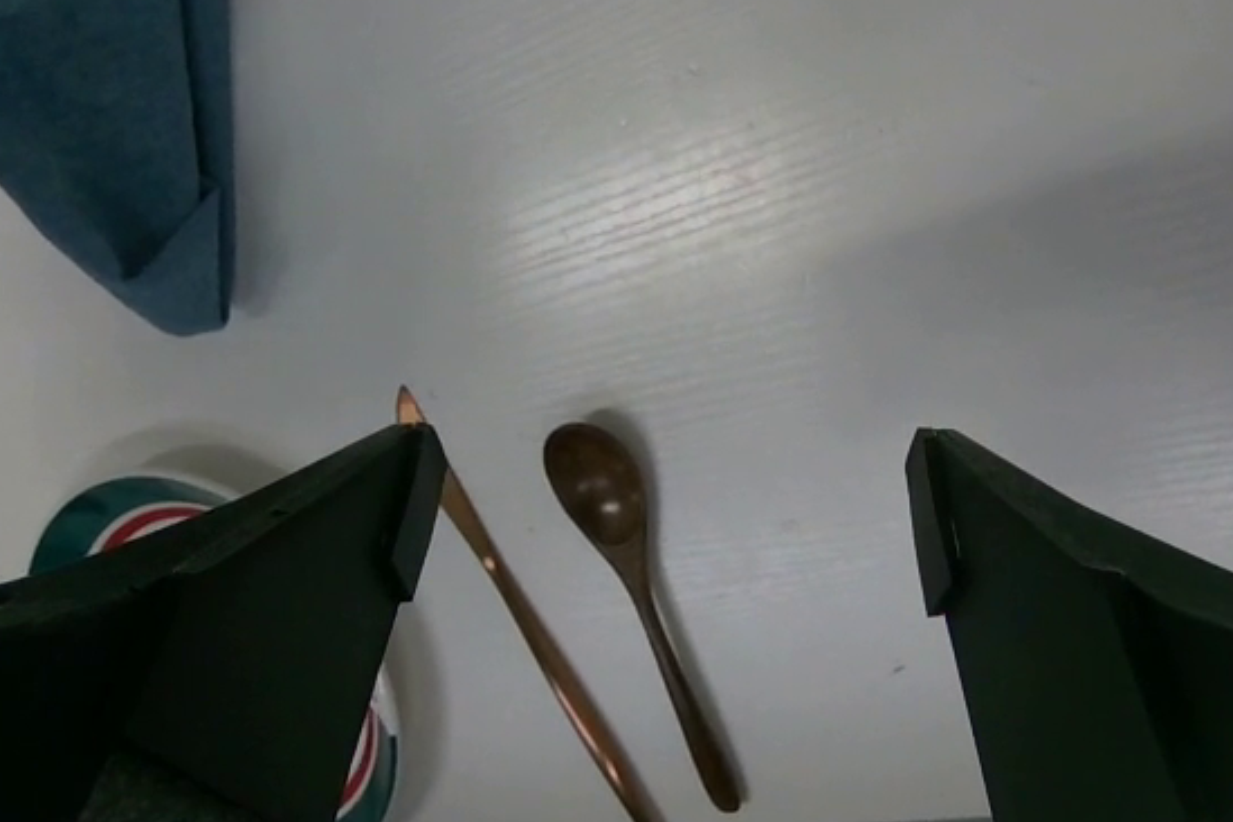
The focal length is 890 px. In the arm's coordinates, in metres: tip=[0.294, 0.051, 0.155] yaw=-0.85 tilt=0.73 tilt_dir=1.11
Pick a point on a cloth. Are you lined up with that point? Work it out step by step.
Cloth: pixel (97, 39)
Going straight down, the gripper lands at: (831, 310)
Offset right in the picture ≈ -0.252 m
Offset up in the picture ≈ 0.089 m
Picture right, in the arm's axes = (cos(yaw), sin(yaw)) = (cos(-0.85), sin(-0.85)) = (0.660, -0.751)
Picture up, in the arm's axes = (-sin(yaw), cos(yaw)) = (0.751, 0.660)
Move = offset right × picture right + offset up × picture up = -0.252 × (0.660, -0.751) + 0.089 × (0.751, 0.660) = (-0.099, 0.248) m
New position = tip + move = (0.294, 0.051) + (-0.099, 0.248) = (0.195, 0.299) m
Distance to move = √((-0.099)² + 0.248²) = 0.267 m
Lined up (within 0.02 m)? 0.267 ≥ 0.02, so no
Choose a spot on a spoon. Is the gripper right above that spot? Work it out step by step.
Spoon: pixel (591, 475)
Going straight down, the gripper lands at: (831, 310)
Offset right in the picture ≈ -0.078 m
Offset up in the picture ≈ -0.058 m
Picture right, in the arm's axes = (cos(yaw), sin(yaw)) = (cos(-0.85), sin(-0.85)) = (0.660, -0.751)
Picture up, in the arm's axes = (-sin(yaw), cos(yaw)) = (0.751, 0.660)
Move = offset right × picture right + offset up × picture up = -0.078 × (0.660, -0.751) + (-0.058) × (0.751, 0.660) = (-0.095, 0.020) m
New position = tip + move = (0.294, 0.051) + (-0.095, 0.020) = (0.199, 0.071) m
Distance to move = √((-0.095)² + 0.020²) = 0.097 m
Lined up (within 0.02 m)? 0.097 ≥ 0.02, so no
